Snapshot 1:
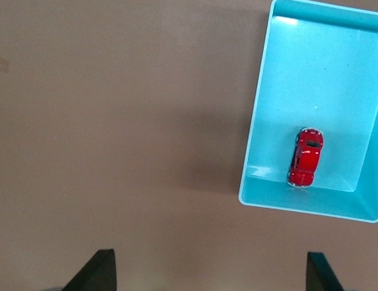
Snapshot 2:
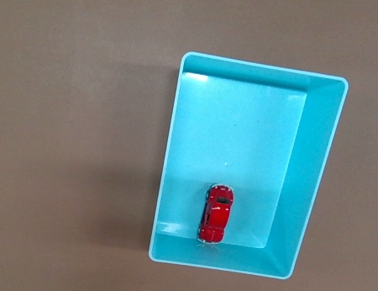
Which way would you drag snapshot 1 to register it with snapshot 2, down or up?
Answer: down
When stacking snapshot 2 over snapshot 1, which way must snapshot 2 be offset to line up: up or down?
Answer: up
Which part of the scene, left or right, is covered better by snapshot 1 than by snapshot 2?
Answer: left
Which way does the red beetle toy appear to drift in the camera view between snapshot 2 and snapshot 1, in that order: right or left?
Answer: right
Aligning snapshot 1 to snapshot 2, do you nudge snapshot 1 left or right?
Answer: left
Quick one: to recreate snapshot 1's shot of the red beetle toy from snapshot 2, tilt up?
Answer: no
